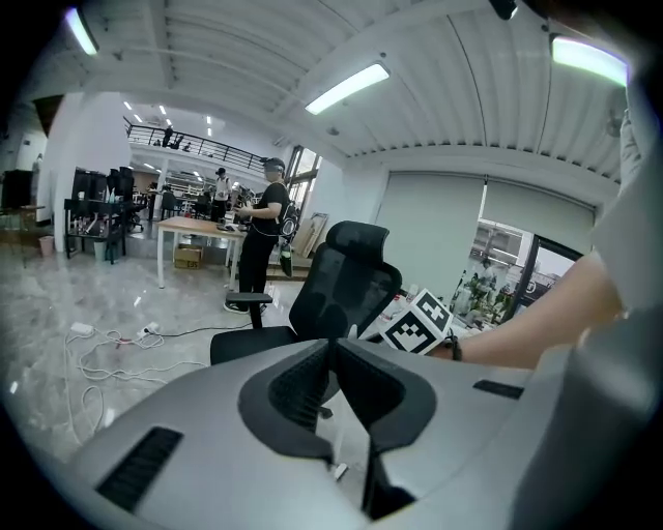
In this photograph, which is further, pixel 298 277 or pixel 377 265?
pixel 298 277

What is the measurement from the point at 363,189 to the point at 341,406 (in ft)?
11.052

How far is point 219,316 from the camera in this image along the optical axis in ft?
4.433

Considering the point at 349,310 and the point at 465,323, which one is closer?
the point at 349,310

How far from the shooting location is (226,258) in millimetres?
2491

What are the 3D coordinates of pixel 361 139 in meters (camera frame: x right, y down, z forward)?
(0.542, -2.276, 2.363)

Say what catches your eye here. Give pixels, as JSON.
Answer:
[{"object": "white ceiling", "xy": [208, 42]}]

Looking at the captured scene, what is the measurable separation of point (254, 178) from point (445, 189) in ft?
23.840

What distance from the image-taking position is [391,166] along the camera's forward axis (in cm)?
255.3

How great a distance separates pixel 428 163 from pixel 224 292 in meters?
3.564

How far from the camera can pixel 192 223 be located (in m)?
1.615

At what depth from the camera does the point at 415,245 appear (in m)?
2.407

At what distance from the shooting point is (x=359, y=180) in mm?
3066

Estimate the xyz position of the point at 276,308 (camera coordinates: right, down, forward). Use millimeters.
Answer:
(-703, 571, 1902)

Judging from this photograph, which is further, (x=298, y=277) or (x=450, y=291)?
(x=298, y=277)

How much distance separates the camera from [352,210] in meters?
3.191

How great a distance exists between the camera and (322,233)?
12.440ft

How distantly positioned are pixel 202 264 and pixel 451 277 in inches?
158.45
